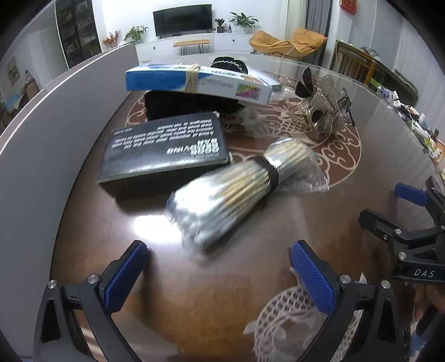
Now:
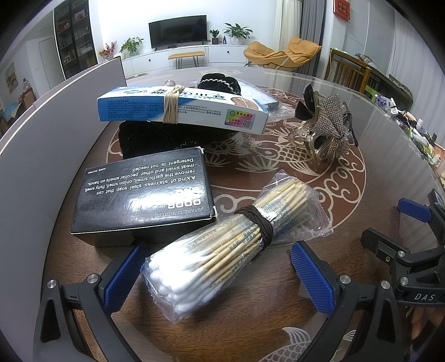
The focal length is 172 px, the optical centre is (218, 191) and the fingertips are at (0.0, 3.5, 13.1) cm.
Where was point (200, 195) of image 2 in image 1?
[218, 144]
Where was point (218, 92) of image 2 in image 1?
[230, 70]
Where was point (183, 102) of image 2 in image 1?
[201, 76]
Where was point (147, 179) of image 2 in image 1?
[171, 135]
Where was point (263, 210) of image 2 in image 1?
[270, 159]
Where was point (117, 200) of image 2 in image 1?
[144, 151]
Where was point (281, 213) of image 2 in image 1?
[285, 163]
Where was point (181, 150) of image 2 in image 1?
[200, 114]
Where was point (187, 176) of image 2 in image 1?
[206, 132]
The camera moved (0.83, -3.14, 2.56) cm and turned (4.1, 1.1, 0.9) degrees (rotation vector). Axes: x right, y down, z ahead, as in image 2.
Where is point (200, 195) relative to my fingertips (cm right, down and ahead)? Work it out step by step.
Same point in image 1: (218, 144)
Lens distortion: small
Corrected for the turn = (218, 144) rotated by (-4.1, -1.1, -0.9) degrees = (214, 157)
Disparity in y = 157 - 195 = -38 px
Pixels from centre = 157 - 191 = -34 px
Depth = (focal length · move down - pixels from centre · move ahead) / disparity = (172 · (-3.14) - (-34) · 2.56) / (-38) = (-540.08 - (-87.04)) / (-38) = -453.04 / (-38) = 11.9 cm
Right of the camera = (x - centre x) · depth / focal length = (200 - 218) · 11.9 / 172 = -1.2 cm
Down from the camera = (y - centre y) · depth / focal length = (195 - 191) · 11.9 / 172 = 0.3 cm
Offset = (right, down, depth) - fingertips = (-1.2, 0.3, 11.9) - (0.0, 3.5, 13.1) = (-1.2, -3.2, -1.2) cm
Is that point where the fingertips would close? no
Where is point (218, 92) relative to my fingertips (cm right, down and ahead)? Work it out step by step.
Same point in image 1: (230, 70)
Lens distortion: too large to triangulate
Depth by eye ≈ 15.3 cm
Right of the camera ≈ 0.0 cm
Down from the camera ≈ -10.1 cm
Offset = (right, down, depth) - fingertips = (0.0, -10.1, 15.3) - (0.0, 3.5, 13.1) = (0.0, -13.6, 2.2) cm
Is that point where the fingertips would close? no
